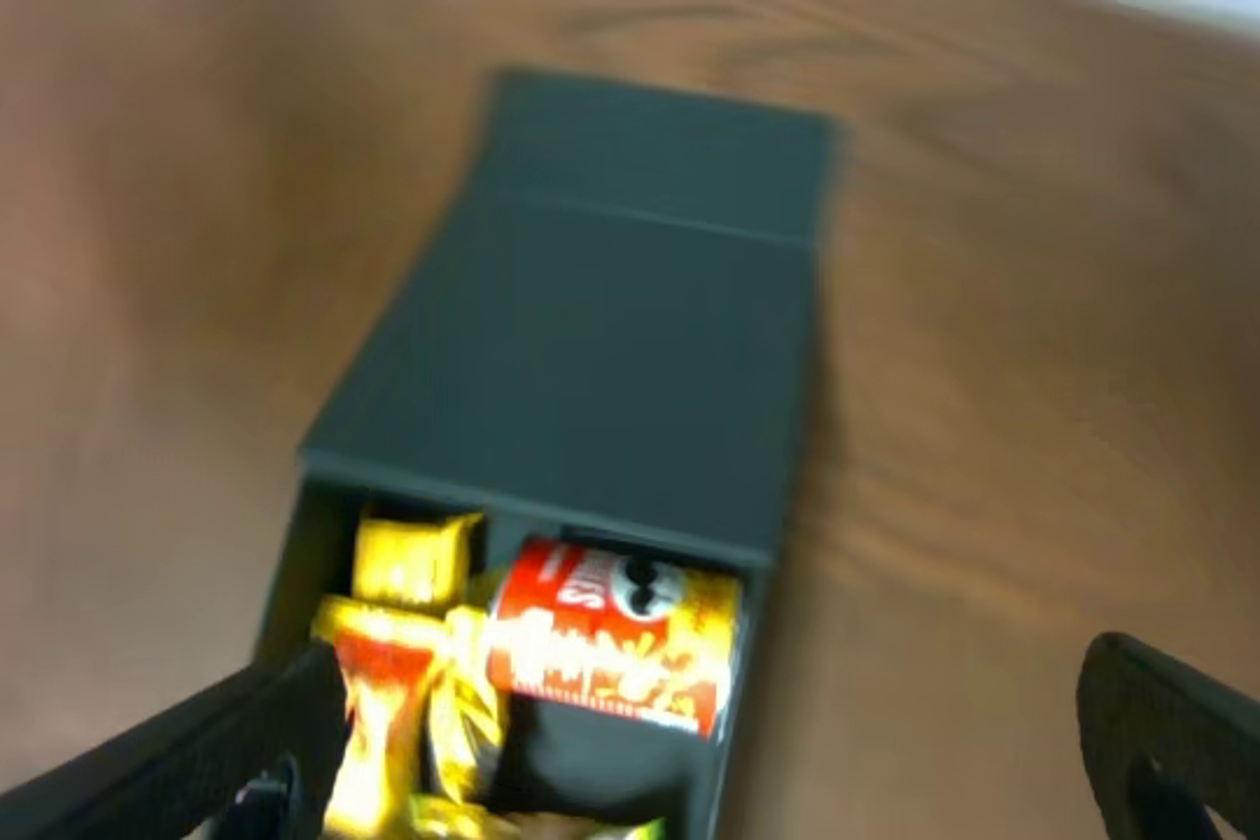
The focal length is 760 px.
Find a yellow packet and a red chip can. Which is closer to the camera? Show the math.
Yellow packet: at (409, 551), depth ≈ 35.0 cm
Red chip can: at (617, 626), depth ≈ 30.5 cm
Compare the depths: 30.5 < 35.0
Closer to the camera: red chip can
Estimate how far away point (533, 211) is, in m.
0.409
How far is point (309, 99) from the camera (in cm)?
42.8
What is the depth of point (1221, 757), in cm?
6.8
